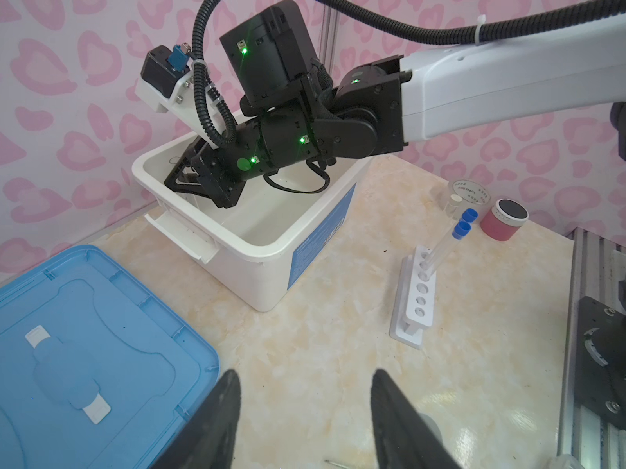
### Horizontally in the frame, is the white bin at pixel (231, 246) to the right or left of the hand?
left

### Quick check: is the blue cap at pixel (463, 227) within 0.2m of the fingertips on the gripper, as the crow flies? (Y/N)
N.

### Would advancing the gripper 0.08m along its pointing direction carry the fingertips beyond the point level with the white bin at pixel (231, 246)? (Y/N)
N.

